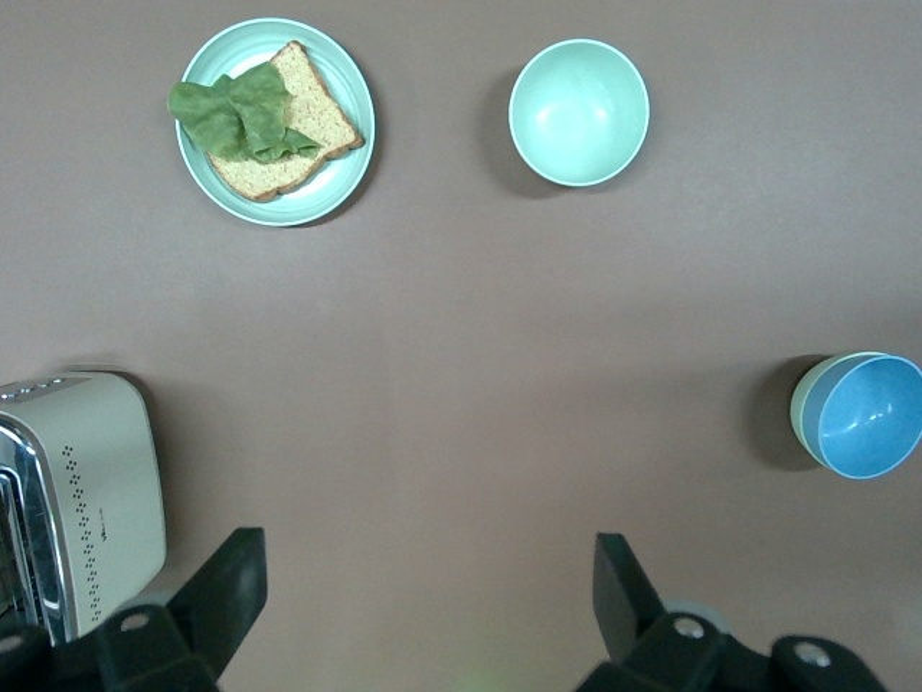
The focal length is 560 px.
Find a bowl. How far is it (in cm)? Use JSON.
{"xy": [578, 101], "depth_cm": 56.6}
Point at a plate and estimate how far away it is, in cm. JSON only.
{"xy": [245, 43], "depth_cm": 55.4}
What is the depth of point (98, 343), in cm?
61.0
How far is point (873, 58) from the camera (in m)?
0.579
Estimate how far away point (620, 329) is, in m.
0.619
